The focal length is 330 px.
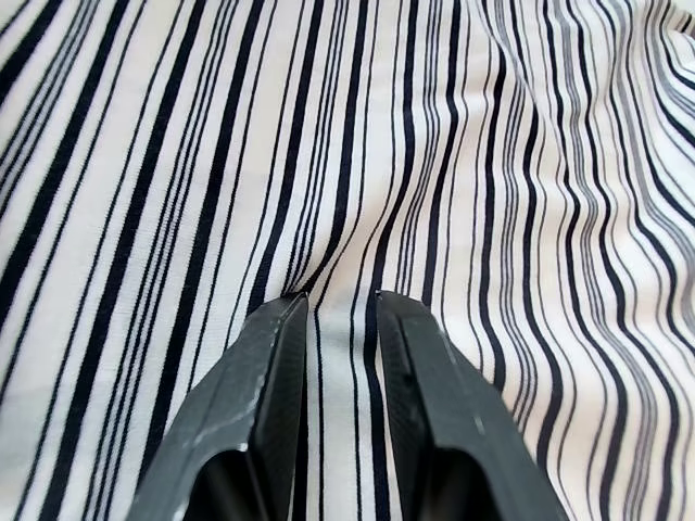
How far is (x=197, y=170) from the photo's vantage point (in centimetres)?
9.2

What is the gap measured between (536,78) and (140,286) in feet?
0.578

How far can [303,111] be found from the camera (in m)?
0.107

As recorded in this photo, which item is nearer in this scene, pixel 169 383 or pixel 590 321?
pixel 169 383

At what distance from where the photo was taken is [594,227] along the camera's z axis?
142 mm

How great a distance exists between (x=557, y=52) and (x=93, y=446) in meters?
0.230

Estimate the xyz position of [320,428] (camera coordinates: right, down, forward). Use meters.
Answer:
(-0.007, 0.041, 0.092)

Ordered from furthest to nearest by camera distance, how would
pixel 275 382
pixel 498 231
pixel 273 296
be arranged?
pixel 498 231
pixel 273 296
pixel 275 382

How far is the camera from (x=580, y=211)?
0.139 m

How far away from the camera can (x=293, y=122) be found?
0.343ft

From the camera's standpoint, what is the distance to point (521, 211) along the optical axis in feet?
0.428

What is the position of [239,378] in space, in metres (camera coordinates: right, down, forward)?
(-0.020, 0.018, 0.062)

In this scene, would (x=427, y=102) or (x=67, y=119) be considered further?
(x=427, y=102)

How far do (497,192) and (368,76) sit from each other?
0.213 ft

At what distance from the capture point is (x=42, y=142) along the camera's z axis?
3.11 inches

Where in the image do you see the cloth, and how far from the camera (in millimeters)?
(489,163), 130 millimeters

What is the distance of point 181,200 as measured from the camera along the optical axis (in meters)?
0.088

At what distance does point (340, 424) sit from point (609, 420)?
0.086 metres
